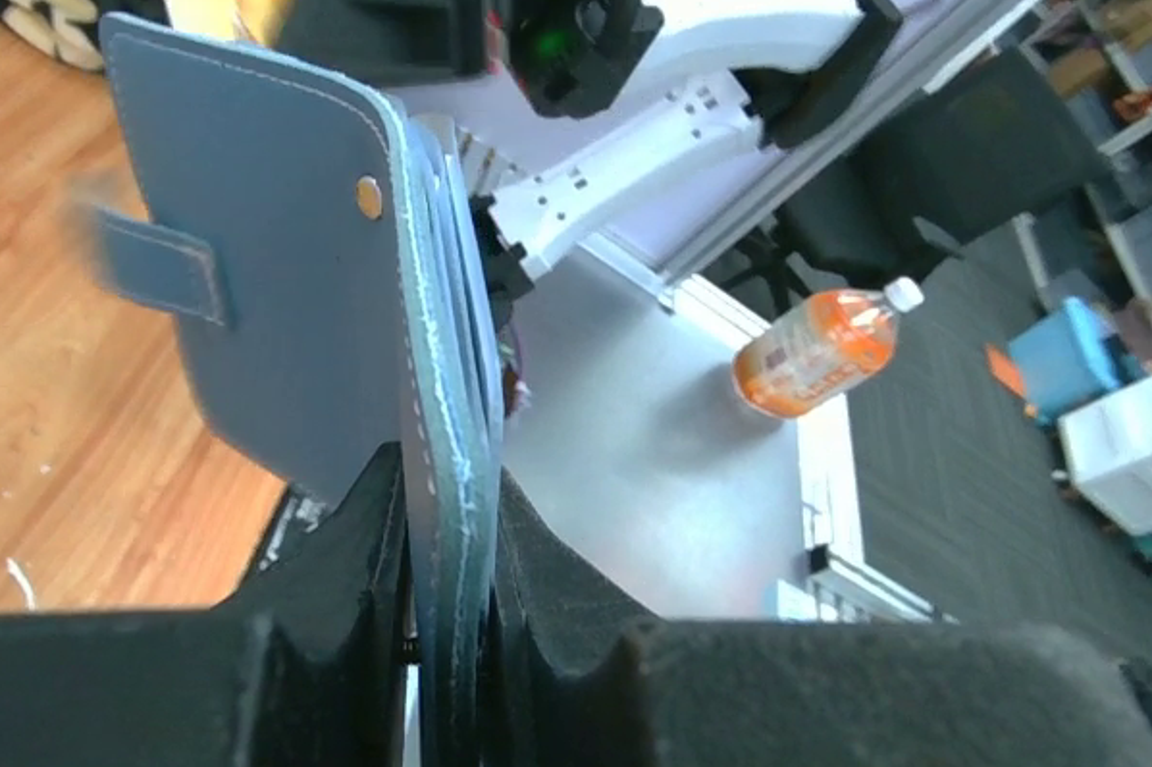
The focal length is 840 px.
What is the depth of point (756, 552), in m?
0.808
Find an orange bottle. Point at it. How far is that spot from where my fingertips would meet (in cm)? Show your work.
Where the fingertips would meet: pixel (452, 469), depth ≈ 14.9 cm
Orange bottle: pixel (823, 347), depth ≈ 85.0 cm
Ahead = object depth − fingertip depth = 85.0 − 14.9 = 70.1 cm
Right of the fingertips ≈ 37.8 cm
Down from the fingertips ≈ -3.6 cm
Total distance = √(ahead² + right² + down²) = √(70.1² + 37.8² + (-3.6)²) = 79.7 cm
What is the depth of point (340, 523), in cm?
11.0
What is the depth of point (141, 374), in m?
0.572
